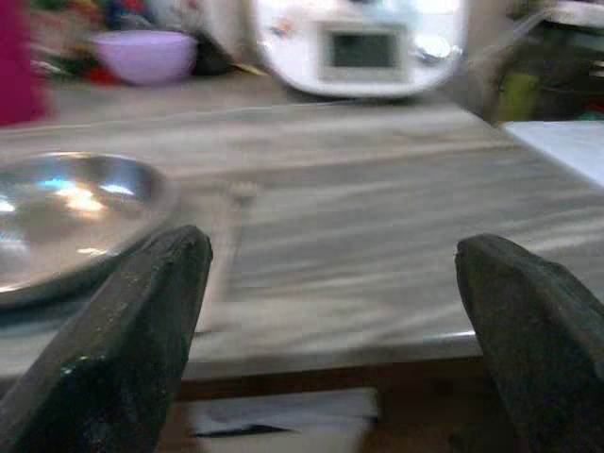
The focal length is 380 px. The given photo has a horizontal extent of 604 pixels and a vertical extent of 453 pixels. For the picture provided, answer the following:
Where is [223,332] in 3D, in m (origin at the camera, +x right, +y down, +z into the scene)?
(-0.041, 0.058, 0.199)

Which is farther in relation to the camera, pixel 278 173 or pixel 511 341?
pixel 278 173

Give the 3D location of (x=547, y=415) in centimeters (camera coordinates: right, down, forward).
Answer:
(4.2, 3.4, 6.7)

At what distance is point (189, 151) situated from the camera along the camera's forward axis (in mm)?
381

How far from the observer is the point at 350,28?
19.00 inches

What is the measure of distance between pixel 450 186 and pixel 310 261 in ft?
0.51

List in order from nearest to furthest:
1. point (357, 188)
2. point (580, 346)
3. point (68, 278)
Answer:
point (580, 346), point (68, 278), point (357, 188)

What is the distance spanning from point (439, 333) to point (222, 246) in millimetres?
143

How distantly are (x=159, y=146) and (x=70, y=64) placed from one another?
327mm

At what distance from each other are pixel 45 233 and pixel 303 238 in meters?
0.17

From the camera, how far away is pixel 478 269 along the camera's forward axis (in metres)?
0.09

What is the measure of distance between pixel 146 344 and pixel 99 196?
237 mm

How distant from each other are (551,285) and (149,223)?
0.21 meters

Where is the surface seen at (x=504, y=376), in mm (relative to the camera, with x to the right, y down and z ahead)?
(42, 32, 79)

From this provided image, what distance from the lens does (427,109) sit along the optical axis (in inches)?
19.03

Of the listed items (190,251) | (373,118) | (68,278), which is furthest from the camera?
(373,118)

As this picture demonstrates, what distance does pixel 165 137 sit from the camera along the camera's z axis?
0.41 meters

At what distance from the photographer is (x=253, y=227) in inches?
10.80

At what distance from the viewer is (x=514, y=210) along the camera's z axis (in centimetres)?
29.3

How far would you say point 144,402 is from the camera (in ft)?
0.21

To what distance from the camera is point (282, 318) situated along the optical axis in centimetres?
20.7

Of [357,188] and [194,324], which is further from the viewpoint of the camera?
[357,188]

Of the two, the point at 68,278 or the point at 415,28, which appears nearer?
the point at 68,278
